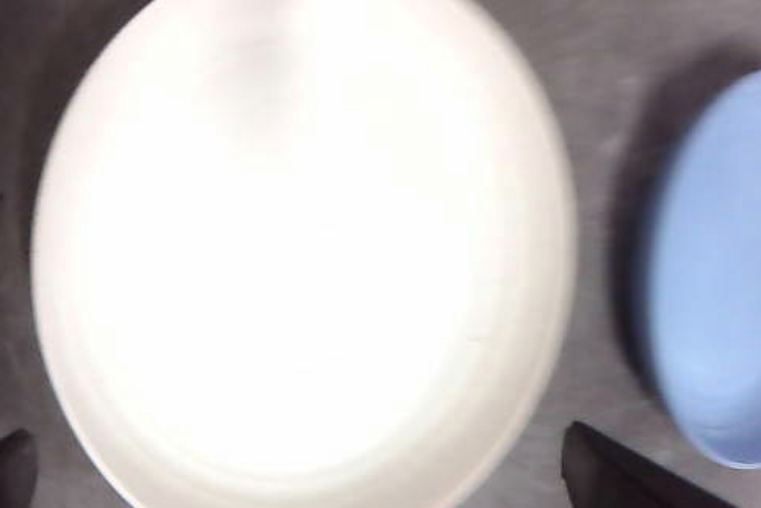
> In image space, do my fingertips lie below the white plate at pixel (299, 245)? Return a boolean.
True.
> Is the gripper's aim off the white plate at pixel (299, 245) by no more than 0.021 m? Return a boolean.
True
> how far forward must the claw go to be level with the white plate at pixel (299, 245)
Around 13.8 cm forward.
